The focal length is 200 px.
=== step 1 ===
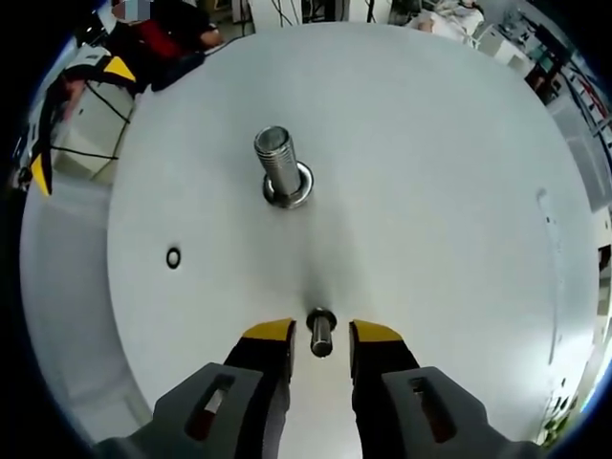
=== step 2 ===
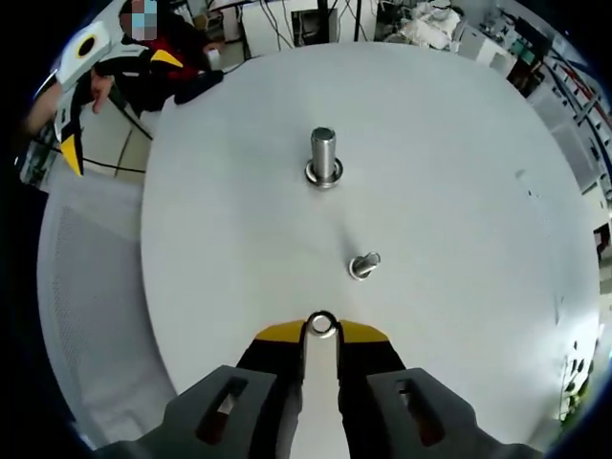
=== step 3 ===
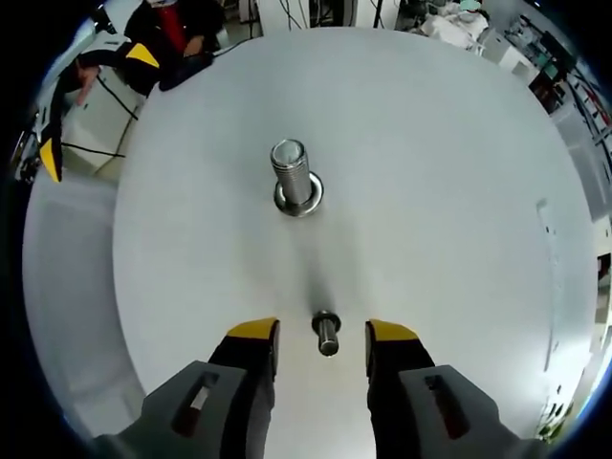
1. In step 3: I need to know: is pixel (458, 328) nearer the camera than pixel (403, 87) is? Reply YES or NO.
YES
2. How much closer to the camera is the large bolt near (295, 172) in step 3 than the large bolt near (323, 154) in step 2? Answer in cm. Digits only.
5.2
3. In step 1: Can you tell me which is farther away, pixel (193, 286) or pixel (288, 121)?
pixel (288, 121)
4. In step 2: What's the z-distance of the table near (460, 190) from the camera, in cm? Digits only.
19.6
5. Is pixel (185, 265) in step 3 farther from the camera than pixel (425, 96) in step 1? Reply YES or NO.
NO
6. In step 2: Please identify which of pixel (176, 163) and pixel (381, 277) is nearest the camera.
pixel (381, 277)
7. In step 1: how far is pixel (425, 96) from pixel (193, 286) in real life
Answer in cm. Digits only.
32.0
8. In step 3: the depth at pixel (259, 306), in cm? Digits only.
14.6
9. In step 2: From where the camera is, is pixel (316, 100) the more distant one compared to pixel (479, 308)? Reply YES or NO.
YES
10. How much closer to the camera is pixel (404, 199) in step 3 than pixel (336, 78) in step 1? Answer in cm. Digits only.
2.5
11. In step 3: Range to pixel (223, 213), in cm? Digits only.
16.3
